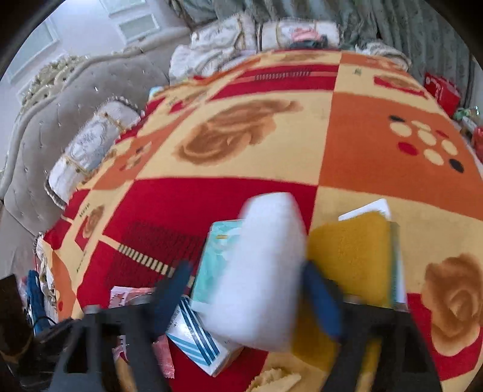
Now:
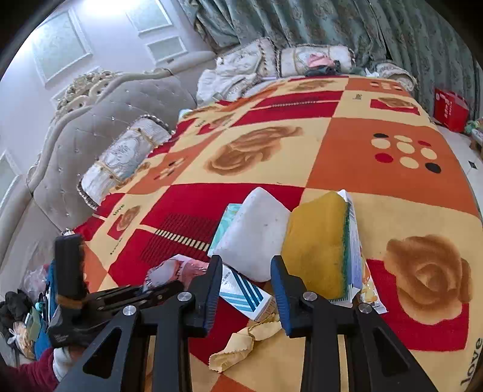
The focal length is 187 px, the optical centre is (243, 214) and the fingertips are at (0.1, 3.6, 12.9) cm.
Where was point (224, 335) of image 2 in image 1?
out of view
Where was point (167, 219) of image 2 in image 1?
[130, 229]
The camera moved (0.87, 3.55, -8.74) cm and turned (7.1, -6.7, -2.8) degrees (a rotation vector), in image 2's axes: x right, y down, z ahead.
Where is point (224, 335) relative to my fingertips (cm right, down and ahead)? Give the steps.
Match in image 1: out of view, so can't triangulate
Depth by eye ≈ 16.6 cm
Right of the camera ≈ -2.0 cm
Down from the camera ≈ 12.7 cm
From the fingertips = (right, down, depth) − fingertips = (-2.0, 12.7, 16.6) − (0.1, 3.6, 12.9) = (-2.1, 9.1, 3.7) cm
Would closing now pinch that exact spot? no
